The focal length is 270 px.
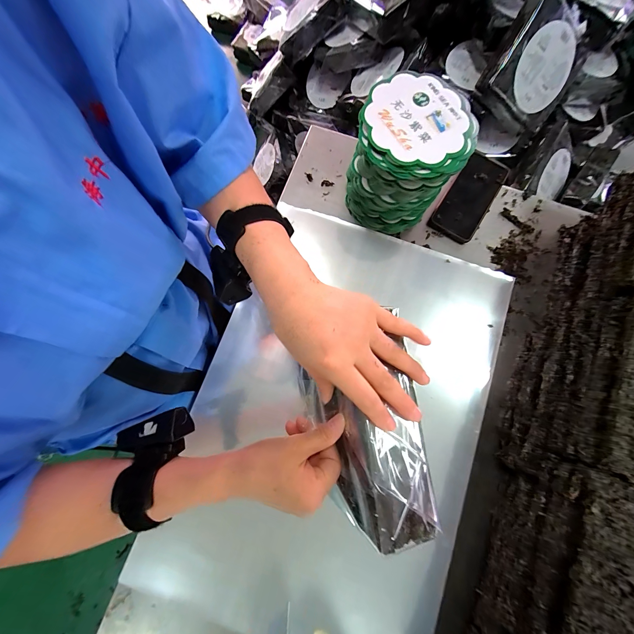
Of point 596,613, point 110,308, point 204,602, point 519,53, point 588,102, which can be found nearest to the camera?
point 110,308

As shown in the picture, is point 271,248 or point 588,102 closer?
point 271,248

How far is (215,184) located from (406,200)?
0.893ft

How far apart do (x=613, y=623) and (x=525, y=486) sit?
4.60 inches

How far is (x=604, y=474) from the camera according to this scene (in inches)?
11.01

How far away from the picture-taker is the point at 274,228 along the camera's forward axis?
258mm

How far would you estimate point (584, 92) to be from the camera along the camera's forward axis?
670mm

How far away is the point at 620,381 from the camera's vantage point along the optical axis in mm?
296

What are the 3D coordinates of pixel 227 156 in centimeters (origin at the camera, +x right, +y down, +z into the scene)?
(-8.6, -15.5, 26.1)

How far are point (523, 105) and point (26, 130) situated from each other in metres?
0.88

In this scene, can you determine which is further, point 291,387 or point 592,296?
point 291,387

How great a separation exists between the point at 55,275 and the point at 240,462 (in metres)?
0.20

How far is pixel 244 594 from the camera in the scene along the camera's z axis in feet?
1.22

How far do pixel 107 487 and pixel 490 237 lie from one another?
615 millimetres

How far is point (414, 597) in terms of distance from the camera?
0.40 m

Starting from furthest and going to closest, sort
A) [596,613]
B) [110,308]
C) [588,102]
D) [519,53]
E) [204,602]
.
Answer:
[588,102] → [519,53] → [204,602] → [596,613] → [110,308]

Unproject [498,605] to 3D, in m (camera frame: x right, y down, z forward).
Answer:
(0.218, 0.346, 0.324)

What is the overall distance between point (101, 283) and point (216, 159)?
5.92 inches

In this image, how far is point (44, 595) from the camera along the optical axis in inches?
33.73

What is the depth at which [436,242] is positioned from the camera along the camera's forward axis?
46.6 centimetres

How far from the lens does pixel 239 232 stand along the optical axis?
0.821 ft

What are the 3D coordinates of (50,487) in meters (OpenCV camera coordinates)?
(-0.238, 0.152, 0.241)

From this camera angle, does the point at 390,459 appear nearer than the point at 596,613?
Yes
